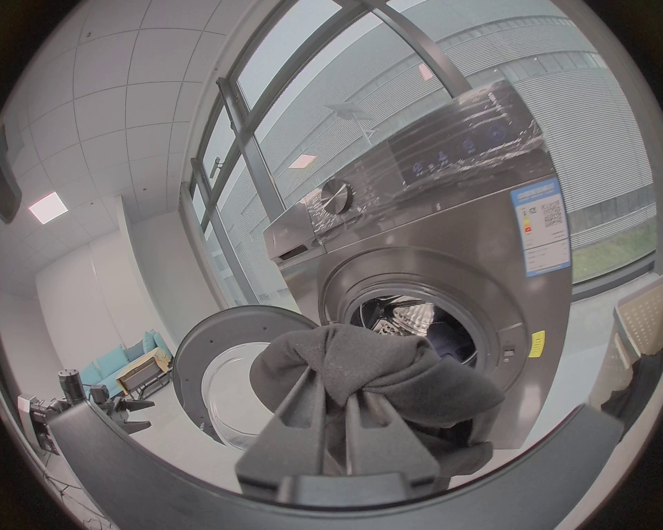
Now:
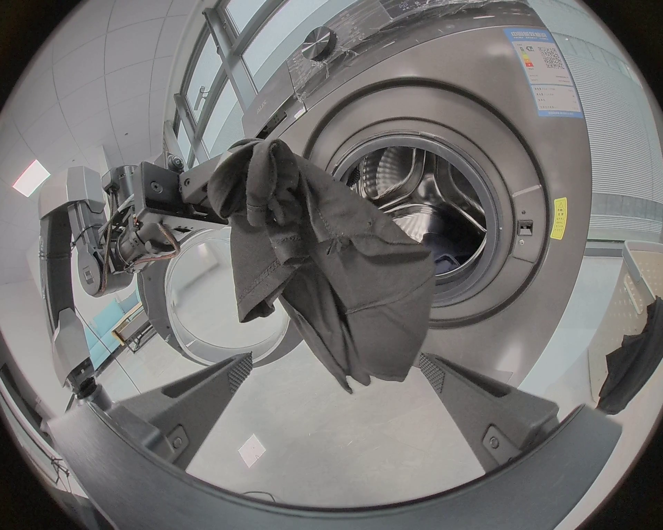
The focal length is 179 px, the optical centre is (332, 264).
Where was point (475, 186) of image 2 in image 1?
[466, 326]
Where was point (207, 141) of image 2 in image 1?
[220, 208]
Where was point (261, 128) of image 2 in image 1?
[285, 252]
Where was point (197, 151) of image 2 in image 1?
[211, 216]
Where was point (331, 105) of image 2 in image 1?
[347, 254]
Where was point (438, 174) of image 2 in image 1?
hidden
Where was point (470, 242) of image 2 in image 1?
hidden
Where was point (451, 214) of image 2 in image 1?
hidden
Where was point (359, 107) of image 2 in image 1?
[372, 260]
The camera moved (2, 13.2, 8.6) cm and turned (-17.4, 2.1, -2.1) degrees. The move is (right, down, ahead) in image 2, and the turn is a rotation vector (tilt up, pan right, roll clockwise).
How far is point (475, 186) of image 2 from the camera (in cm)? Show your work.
Same point in image 1: (466, 326)
Lens distortion: too large to triangulate
Depth: about 18.2 cm
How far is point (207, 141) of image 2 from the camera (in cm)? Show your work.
Same point in image 1: (220, 208)
Lens distortion: too large to triangulate
Depth: about 184.6 cm
